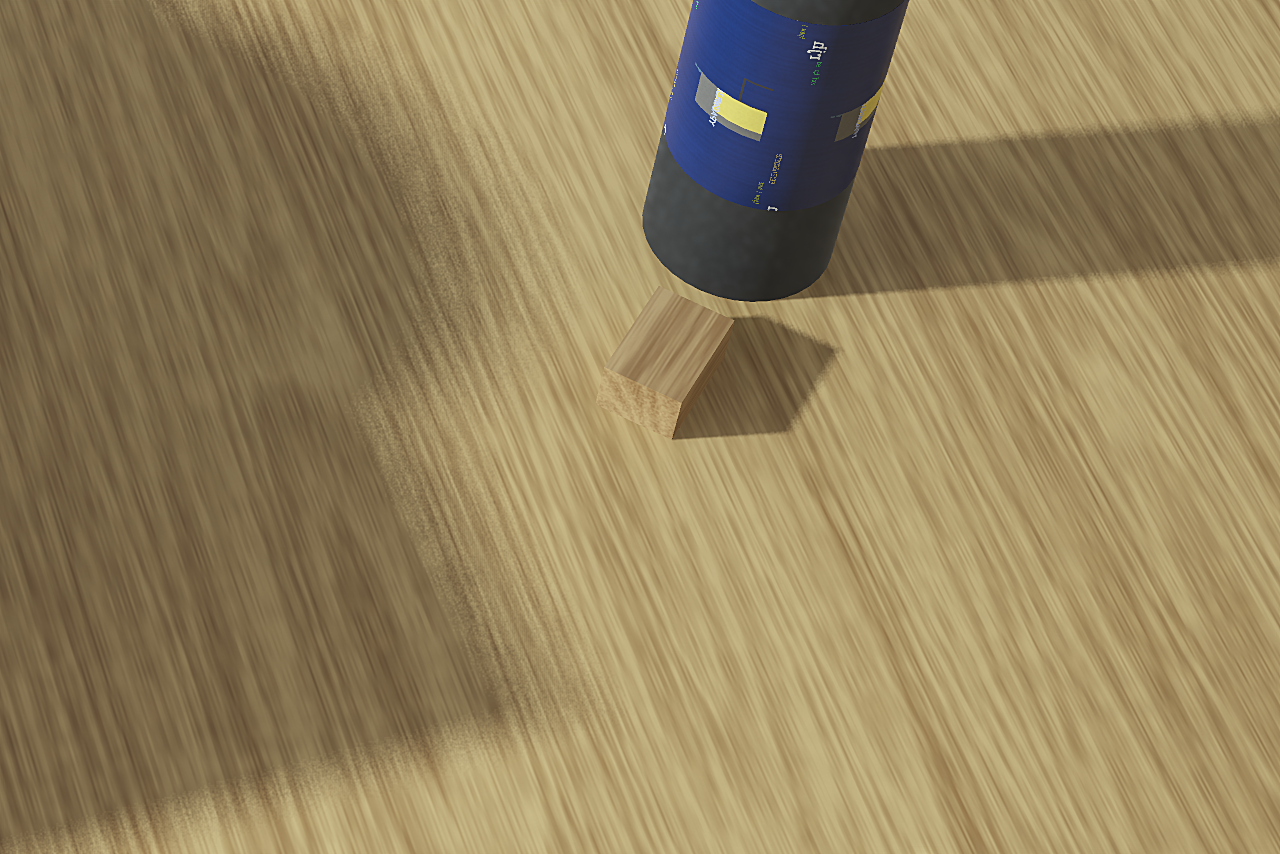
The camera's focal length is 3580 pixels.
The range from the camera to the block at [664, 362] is 1041 mm.
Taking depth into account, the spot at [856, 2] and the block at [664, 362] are 121 mm apart.
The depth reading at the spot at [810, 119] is 1028 mm.
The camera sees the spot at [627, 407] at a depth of 1043 mm.
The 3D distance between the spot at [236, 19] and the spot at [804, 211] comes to 199 mm.
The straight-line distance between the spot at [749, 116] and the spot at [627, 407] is 92 mm.
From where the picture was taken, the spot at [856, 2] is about 996 mm away.
